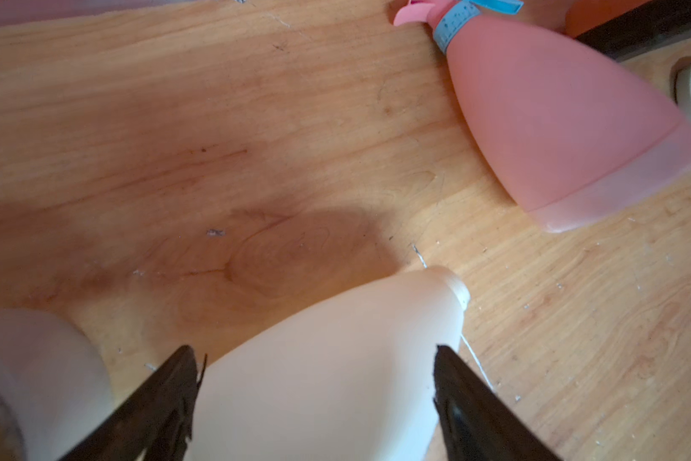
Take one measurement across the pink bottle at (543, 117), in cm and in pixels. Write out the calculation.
True size ≈ 17.6 cm
Edges: (398, 11), (648, 194)
Size in pixels = √((648 - 398)² + (194 - 11)²) = 310 px
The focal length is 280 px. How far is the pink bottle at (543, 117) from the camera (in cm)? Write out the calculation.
Depth = focal length · true size / size in pixels = 280 · 17.6 / 310 = 15.9 cm
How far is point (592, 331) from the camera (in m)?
0.215
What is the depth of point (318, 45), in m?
0.193
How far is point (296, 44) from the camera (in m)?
0.189
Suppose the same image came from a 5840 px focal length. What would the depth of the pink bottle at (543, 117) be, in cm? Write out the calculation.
Depth = focal length · true size / size in pixels = 5840 · 17.6 / 310 = 331.6 cm
